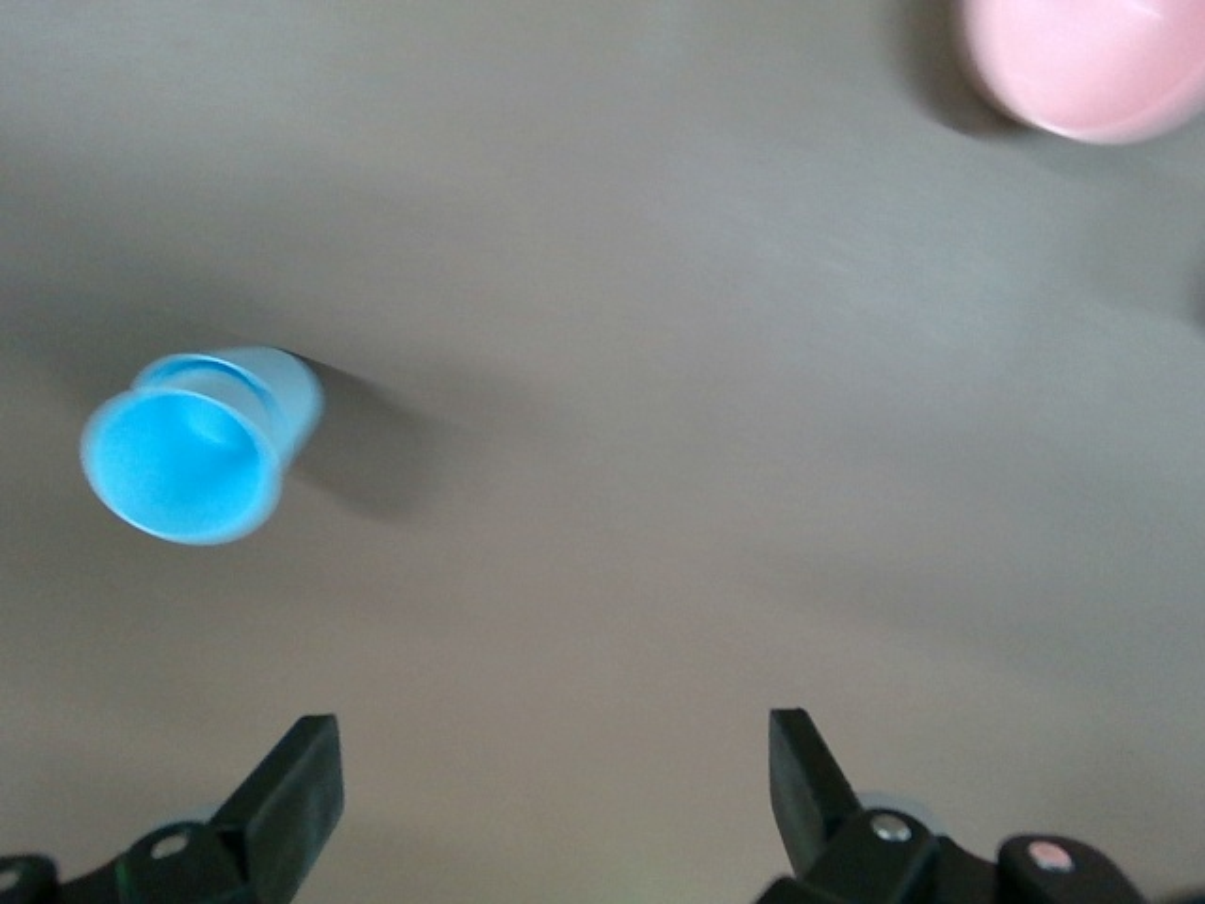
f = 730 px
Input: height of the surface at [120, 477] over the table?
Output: 12.4 cm
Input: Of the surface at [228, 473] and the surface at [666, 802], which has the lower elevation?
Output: The surface at [666, 802]
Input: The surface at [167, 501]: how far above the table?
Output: 11.3 cm
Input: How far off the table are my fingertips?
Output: 30.4 cm
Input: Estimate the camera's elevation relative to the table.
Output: 44.1 cm
